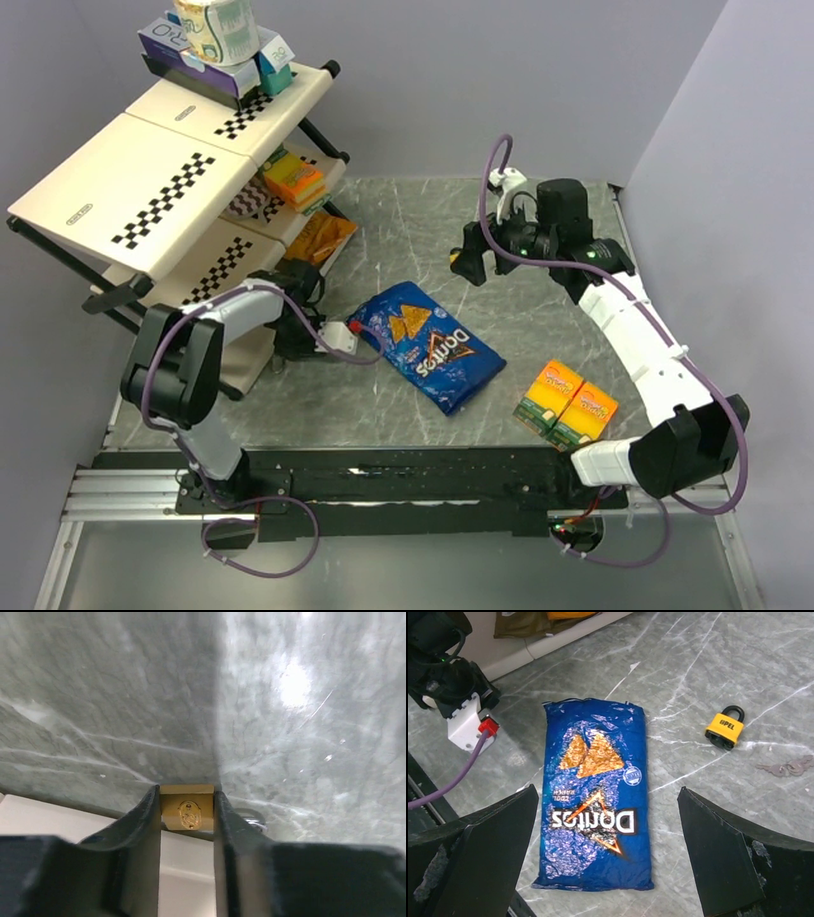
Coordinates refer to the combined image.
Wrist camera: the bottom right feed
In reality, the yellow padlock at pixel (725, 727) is 0.045m wide.
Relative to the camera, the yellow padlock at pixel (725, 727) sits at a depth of 0.371m.
